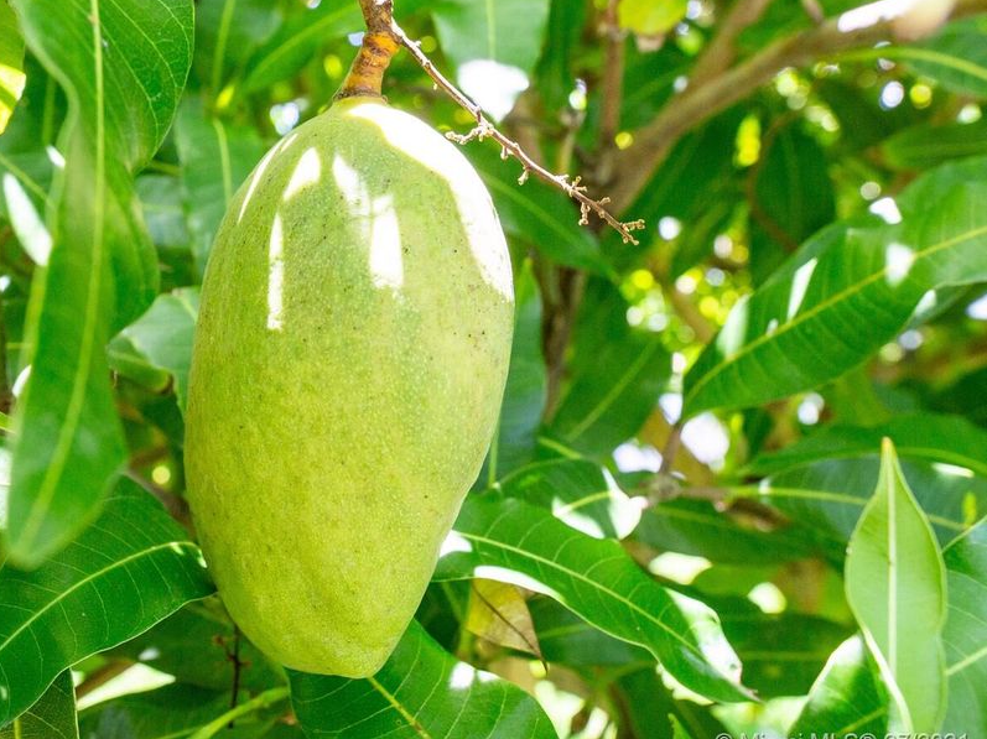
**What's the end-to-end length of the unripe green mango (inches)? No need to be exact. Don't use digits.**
Five inches

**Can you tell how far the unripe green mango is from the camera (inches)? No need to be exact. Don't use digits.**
Sixteen inches

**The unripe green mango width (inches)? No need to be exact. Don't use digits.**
Three inches

